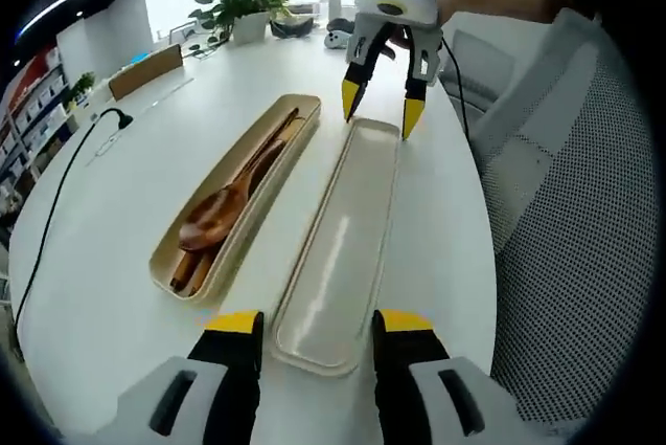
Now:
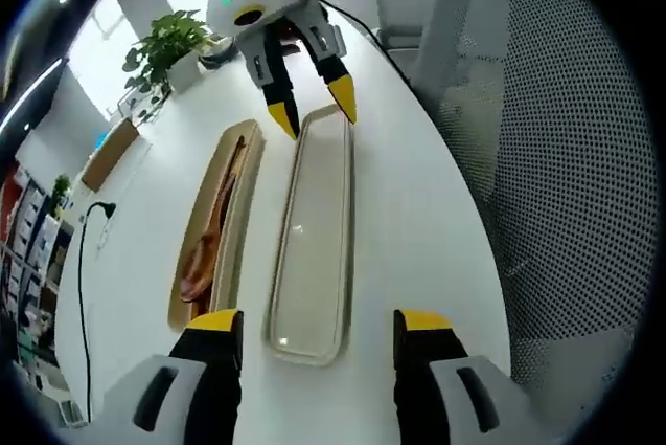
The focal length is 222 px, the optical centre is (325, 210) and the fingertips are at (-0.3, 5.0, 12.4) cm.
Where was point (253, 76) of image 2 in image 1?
[349, 51]
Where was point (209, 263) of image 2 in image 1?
[228, 215]
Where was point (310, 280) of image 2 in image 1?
[335, 279]
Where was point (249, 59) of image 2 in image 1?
[355, 36]
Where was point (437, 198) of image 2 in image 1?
[465, 239]
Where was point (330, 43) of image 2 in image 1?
[429, 70]
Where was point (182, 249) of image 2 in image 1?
[197, 192]
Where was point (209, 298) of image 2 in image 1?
[212, 255]
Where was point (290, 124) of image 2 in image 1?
[349, 112]
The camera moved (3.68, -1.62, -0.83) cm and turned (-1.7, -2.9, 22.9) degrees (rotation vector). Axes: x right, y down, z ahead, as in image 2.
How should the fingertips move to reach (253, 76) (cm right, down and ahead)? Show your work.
In image 1: (349, 51)
Lens distortion: too large to triangulate
Depth ≈ 18.6 cm
Right of the camera ≈ -7.2 cm
Down from the camera ≈ -13.4 cm
Offset = (right, down, depth) − fingertips = (-7.2, -13.4, 18.6) − (-0.3, 5.0, 12.4) = (-6.9, -18.4, 6.2) cm
If I closed now, would that point be between the fingertips? no
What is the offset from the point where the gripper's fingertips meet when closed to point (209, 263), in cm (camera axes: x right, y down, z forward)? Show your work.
In image 1: (228, 215)
Lens distortion: too large to triangulate
Depth ≈ 15.0 cm
Right of the camera ≈ -8.9 cm
Down from the camera ≈ 4.0 cm
Offset = (right, down, depth) − fingertips = (-8.9, 4.0, 15.0) − (-0.3, 5.0, 12.4) = (-8.6, -1.0, 2.6) cm
If I closed now, would that point be between the fingertips? no
